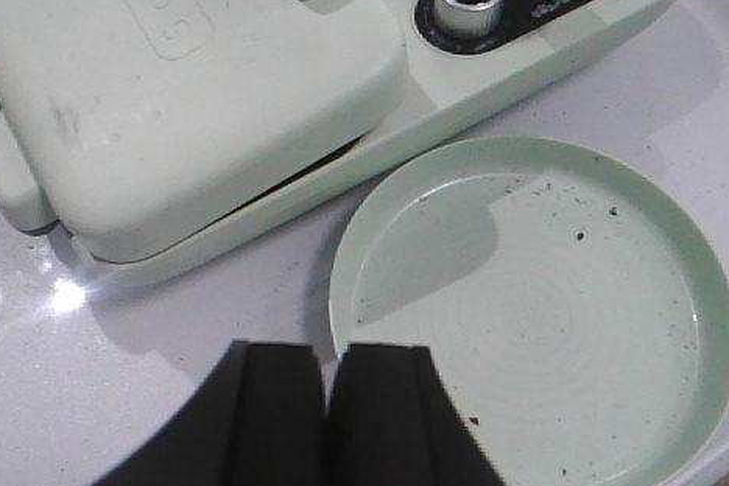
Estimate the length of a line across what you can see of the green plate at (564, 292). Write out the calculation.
Actual size ≈ 18.3 cm
Opposite edges: (388, 180), (706, 440)
Size in pixels = √((706 − 388)² + (440 − 180)²) = 411 px
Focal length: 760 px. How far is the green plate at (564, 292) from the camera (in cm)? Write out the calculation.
Distance from the camera = focal length × actual size ÷ size in pixels = 760 × 18.3 ÷ 411 = 33.8 cm
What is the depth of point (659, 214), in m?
0.383
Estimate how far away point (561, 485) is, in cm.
33.0
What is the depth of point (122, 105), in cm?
31.6
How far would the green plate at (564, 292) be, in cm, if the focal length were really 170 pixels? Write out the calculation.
Distance from the camera = focal length × actual size ÷ size in pixels = 170 × 18.3 ÷ 411 = 7.6 cm
